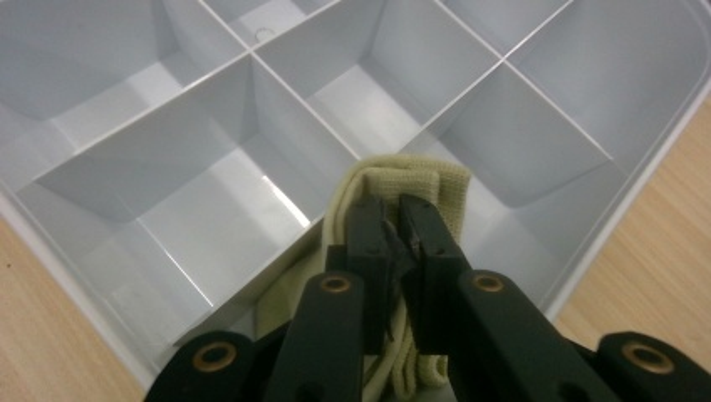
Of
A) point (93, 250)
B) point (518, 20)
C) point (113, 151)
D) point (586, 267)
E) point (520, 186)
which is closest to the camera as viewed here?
point (586, 267)

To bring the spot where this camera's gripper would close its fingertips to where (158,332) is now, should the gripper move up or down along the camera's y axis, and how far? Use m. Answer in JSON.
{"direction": "down", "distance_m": 0.046}

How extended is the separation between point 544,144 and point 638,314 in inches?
4.30

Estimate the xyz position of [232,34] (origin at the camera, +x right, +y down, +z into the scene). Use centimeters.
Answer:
(-4.4, -6.0, 13.1)

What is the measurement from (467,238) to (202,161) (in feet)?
0.429

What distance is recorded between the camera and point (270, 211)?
167 mm

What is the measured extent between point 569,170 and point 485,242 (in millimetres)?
51

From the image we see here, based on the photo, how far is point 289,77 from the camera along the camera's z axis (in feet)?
0.538

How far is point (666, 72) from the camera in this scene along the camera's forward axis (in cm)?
16.3

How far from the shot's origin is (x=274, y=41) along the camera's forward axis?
13.9 cm

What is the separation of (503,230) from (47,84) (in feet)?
0.704

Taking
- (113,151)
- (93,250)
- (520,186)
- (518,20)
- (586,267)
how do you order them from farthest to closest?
(518,20) > (520,186) > (93,250) > (113,151) > (586,267)

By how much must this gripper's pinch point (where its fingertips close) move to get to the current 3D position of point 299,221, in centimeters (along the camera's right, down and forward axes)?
(-3.4, 0.3, 5.6)

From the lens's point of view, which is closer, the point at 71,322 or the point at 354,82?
the point at 71,322

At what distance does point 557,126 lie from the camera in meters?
0.151

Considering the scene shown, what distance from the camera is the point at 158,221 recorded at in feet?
0.515

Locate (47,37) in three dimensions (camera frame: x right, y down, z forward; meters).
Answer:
(-0.115, -0.061, 0.136)

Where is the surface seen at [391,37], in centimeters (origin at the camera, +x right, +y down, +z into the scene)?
(1.9, -8.3, 18.5)

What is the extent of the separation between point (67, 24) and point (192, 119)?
0.060 m

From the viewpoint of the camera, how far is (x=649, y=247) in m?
0.203

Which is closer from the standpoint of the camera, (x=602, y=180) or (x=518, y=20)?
(x=602, y=180)

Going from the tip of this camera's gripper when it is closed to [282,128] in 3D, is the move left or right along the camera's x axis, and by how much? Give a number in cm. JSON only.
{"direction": "left", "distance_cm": 3.9}

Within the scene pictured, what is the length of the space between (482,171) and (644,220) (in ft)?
0.341

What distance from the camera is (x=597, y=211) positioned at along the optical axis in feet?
0.387

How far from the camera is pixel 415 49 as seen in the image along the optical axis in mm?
178

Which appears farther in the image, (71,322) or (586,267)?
(71,322)

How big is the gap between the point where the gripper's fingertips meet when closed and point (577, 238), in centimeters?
6.3
